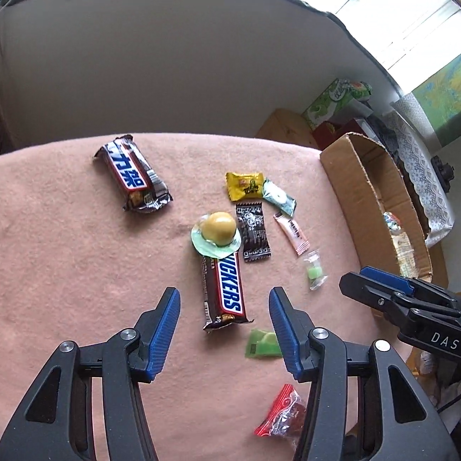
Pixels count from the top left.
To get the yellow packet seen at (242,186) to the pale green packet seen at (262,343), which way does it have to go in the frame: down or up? down
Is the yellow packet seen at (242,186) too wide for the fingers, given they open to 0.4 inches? yes
